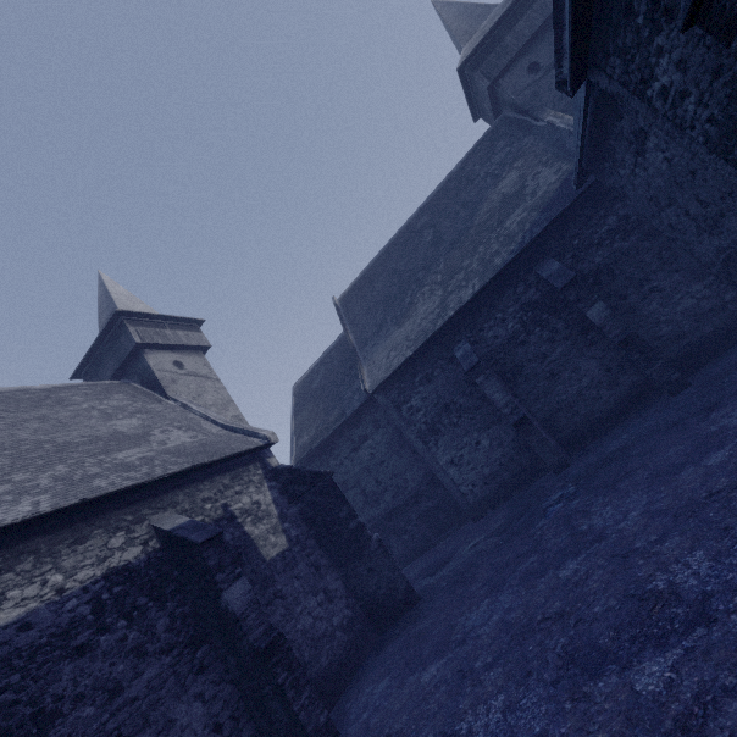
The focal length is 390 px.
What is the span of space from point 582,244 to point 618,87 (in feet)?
24.6

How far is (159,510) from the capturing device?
32.0 ft

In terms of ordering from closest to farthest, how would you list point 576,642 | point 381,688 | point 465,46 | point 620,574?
point 576,642 → point 620,574 → point 381,688 → point 465,46

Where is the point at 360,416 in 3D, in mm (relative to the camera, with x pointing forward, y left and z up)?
(18971, 372, -2334)

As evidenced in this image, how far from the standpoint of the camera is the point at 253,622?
835 centimetres

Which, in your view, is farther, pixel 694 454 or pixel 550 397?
pixel 550 397

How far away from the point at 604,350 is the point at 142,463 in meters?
15.1

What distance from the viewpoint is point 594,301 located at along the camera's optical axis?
509 inches

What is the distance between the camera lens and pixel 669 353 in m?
13.0

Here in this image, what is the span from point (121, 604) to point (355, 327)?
15116 mm

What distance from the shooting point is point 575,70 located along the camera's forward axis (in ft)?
23.6

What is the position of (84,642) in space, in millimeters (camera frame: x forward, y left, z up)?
(7147, 5172, -4996)

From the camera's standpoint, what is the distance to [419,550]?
1795 cm

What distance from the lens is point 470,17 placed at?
59.7ft

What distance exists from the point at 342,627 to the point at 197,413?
9.02 m

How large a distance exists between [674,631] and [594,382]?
1097 cm

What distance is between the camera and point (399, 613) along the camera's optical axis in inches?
469

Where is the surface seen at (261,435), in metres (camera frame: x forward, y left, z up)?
(13.62, 3.71, -2.31)

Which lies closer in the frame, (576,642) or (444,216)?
(576,642)

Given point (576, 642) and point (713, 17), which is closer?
point (713, 17)

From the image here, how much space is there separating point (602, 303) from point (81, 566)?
51.3ft

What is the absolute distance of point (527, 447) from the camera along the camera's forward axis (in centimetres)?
1505

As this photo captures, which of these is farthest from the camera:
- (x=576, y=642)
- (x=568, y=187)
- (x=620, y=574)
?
(x=568, y=187)
